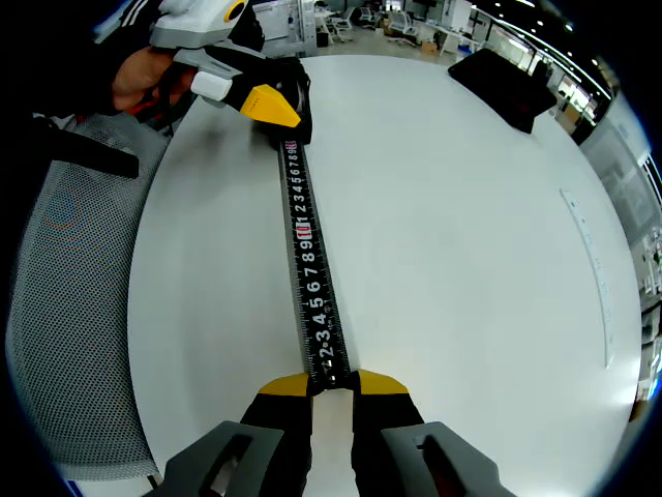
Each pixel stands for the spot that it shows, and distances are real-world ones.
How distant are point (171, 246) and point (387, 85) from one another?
0.36 meters

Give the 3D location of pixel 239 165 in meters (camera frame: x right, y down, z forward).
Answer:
(-0.095, -0.100, 0.190)

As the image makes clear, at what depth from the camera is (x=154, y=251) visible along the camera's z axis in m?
0.16

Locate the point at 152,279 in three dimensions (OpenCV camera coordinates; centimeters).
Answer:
(-16.4, 1.3, 14.9)

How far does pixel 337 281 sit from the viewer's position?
0.482 feet

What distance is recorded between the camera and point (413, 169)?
0.596ft

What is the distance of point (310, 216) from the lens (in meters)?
0.14

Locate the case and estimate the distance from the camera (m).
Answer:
(302, 103), 0.162 m

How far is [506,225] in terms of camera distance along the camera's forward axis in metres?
0.16

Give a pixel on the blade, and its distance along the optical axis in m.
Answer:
(308, 281), 0.124 m

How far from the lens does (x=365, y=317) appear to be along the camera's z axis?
5.45 inches

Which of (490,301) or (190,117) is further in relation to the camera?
(190,117)

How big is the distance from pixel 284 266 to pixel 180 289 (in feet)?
0.30

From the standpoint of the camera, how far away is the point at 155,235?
6.51 inches

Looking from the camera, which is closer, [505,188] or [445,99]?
[505,188]

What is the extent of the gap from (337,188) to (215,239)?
0.11 meters

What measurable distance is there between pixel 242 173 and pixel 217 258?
0.289 ft

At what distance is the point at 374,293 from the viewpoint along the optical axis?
0.14 meters

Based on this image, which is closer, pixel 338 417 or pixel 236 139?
pixel 338 417
